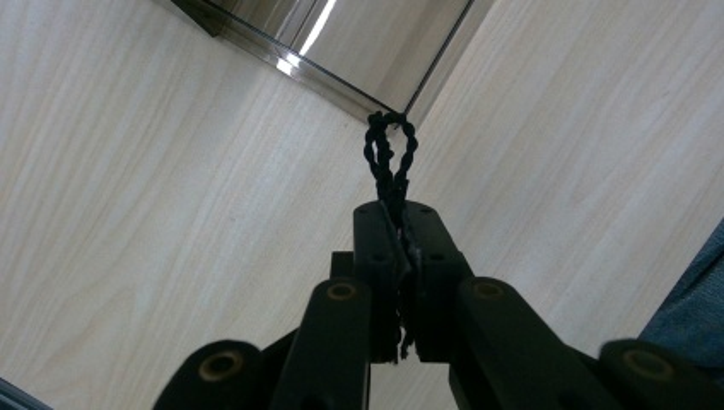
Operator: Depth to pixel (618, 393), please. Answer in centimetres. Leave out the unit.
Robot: 5.2
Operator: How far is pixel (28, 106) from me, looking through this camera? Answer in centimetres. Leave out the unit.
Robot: 19.1
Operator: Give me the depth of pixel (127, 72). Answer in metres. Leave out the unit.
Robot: 0.188
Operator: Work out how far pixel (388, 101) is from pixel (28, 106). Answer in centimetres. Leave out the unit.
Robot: 18.7
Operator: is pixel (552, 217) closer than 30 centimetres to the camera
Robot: Yes.
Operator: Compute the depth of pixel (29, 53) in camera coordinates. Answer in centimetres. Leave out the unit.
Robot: 18.9
